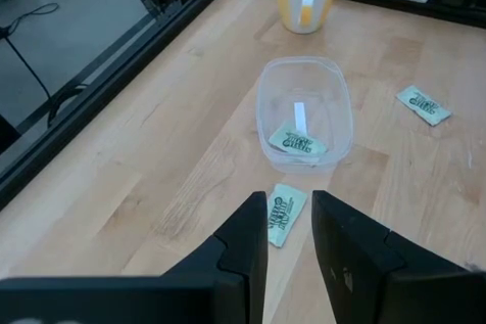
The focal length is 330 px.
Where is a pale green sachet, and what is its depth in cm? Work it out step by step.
Location: (415, 99)
Edge pixels: (403, 91), (443, 120)
Size in the image = √((443 - 403)² + (120 - 91)²) = 49 px
Actual size ≈ 5.8 cm
Distance = focal length · actual size / size in the image = 330 · 5.8 / 49 = 39.1 cm
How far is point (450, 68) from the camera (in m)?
0.43
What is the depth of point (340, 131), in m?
0.38
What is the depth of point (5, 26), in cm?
204.5
